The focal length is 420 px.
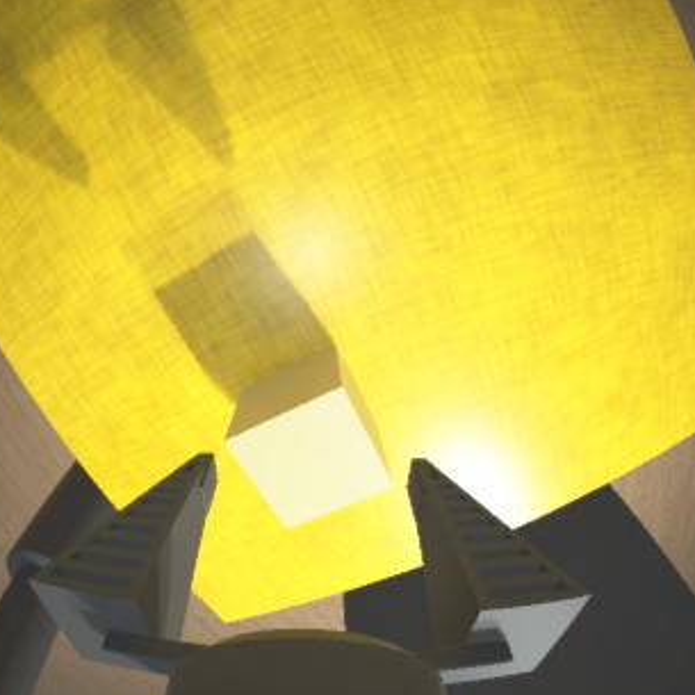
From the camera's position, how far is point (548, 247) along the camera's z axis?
0.23 meters

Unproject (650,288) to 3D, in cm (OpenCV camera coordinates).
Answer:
(20.7, -4.8, 23.9)

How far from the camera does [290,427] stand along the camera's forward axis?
18.5cm

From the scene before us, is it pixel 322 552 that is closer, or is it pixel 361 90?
pixel 361 90

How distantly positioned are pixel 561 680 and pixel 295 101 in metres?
0.67

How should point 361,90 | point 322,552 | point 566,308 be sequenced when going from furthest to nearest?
point 322,552 > point 566,308 > point 361,90

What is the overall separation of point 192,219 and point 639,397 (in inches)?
12.68

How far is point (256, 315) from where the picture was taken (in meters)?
0.23

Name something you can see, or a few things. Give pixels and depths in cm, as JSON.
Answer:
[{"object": "cube", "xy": [308, 438], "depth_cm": 18.7}]

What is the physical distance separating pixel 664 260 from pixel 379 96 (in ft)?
0.70

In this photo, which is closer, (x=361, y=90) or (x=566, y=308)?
(x=361, y=90)

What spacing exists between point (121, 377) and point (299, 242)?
0.13m

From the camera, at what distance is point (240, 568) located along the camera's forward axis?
0.953 ft

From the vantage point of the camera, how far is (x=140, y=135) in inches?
7.47

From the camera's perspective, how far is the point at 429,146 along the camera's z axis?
0.21 metres

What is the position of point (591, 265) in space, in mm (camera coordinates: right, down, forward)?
(151, -55, 232)

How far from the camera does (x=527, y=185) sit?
21.5 centimetres

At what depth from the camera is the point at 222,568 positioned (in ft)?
0.95
